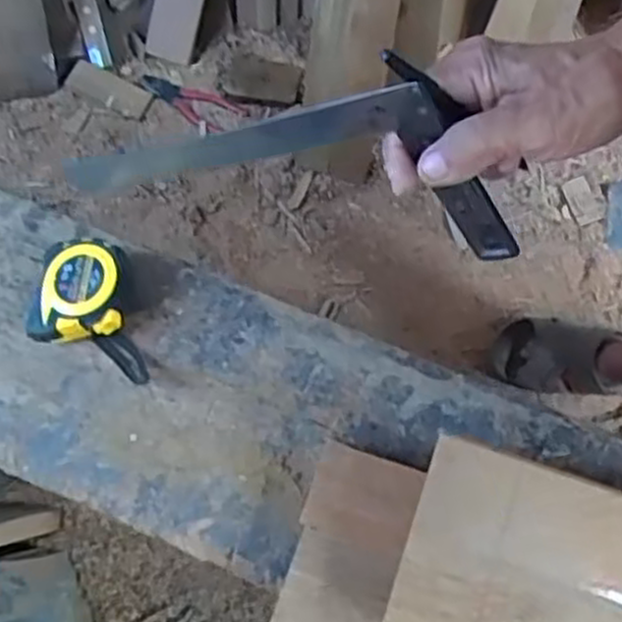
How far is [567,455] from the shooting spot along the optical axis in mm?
534

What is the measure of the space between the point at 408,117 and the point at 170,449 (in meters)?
0.30

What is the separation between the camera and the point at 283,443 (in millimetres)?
559

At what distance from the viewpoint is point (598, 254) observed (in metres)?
1.20

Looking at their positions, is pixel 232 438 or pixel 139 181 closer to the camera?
pixel 232 438

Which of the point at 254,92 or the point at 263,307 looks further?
the point at 254,92

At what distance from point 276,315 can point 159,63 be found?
896 mm

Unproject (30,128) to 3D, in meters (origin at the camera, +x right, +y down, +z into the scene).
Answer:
(-0.444, -0.292, 1.262)

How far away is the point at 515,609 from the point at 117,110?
3.518ft

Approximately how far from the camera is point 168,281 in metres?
0.60

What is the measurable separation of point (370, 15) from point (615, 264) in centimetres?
53.8

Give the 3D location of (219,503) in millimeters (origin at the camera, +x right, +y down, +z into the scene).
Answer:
(-61, 129, 551)

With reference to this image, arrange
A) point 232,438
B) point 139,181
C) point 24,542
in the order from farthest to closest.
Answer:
point 139,181
point 24,542
point 232,438

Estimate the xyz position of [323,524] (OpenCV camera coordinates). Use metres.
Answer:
(0.009, 0.132, 0.503)

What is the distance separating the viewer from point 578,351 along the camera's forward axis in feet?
3.72

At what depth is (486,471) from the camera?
0.45 m

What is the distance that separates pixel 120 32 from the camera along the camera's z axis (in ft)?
4.32

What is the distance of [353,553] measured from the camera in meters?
0.50

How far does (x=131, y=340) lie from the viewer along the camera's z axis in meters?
0.59

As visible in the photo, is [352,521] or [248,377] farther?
[248,377]

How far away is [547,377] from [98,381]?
74.9cm

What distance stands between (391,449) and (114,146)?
2.955 feet

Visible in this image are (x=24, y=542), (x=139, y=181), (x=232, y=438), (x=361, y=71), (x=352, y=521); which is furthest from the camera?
(x=139, y=181)
